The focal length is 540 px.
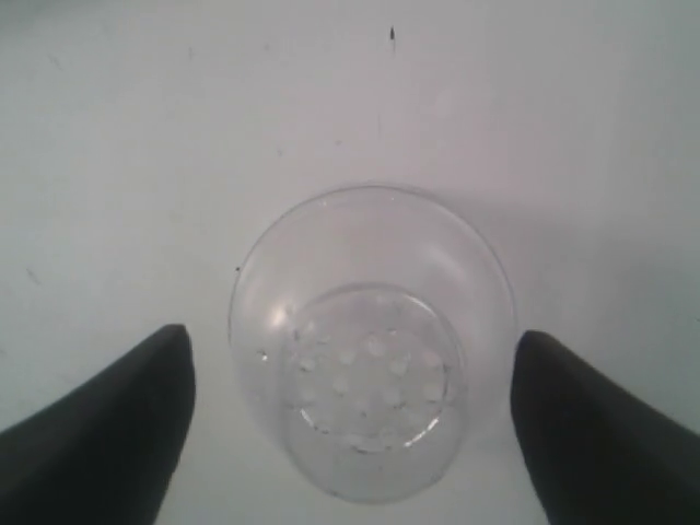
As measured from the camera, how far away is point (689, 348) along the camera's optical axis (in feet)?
0.576

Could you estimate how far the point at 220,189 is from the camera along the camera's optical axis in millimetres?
176

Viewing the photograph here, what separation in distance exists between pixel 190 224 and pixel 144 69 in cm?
5.1

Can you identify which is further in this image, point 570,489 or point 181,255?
point 181,255

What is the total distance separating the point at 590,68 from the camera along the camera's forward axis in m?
0.167

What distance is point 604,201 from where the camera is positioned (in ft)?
0.562

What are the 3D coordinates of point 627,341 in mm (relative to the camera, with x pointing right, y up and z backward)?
(90, -33, -176)

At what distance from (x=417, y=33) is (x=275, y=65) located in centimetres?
4.5

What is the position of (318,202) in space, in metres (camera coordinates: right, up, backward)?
(-0.010, 0.012, -0.172)

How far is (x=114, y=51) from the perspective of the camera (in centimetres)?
17.3

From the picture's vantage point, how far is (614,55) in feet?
0.545

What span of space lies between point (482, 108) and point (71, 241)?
14.1 centimetres

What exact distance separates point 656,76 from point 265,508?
0.190 metres

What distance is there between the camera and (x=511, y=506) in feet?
0.604

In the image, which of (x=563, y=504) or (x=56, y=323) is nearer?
(x=563, y=504)

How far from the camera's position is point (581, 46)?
0.545 feet

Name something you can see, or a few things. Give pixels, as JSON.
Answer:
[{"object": "clear domed cap", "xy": [366, 350]}]
